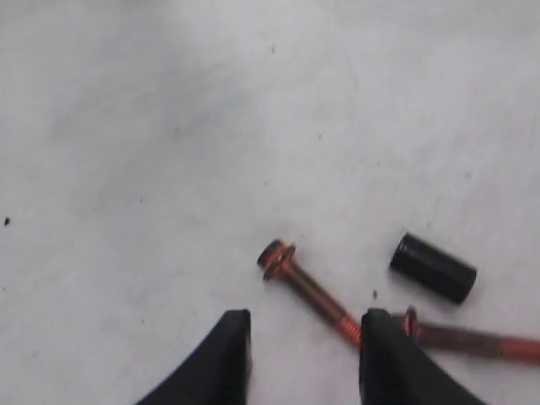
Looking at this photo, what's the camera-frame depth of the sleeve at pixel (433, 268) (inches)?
Roughly 7.9in.

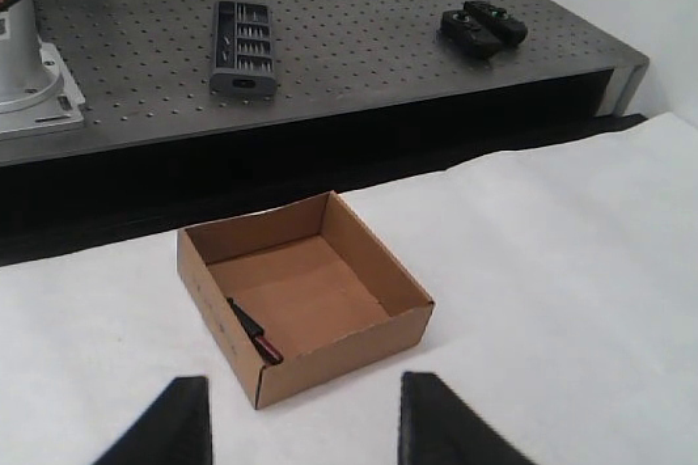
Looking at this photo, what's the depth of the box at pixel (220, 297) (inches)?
Roughly 18.0in.

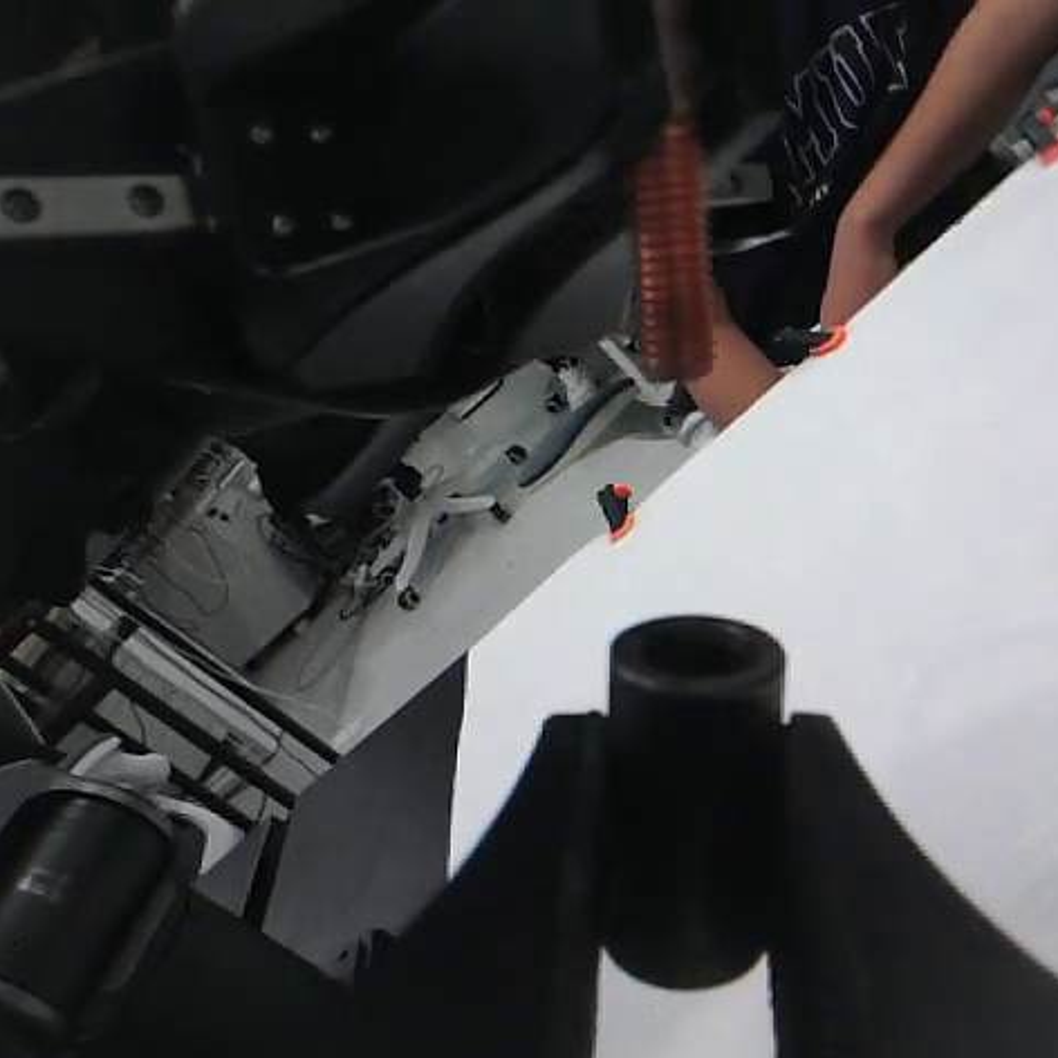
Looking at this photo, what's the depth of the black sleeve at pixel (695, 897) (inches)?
Roughly 4.1in.

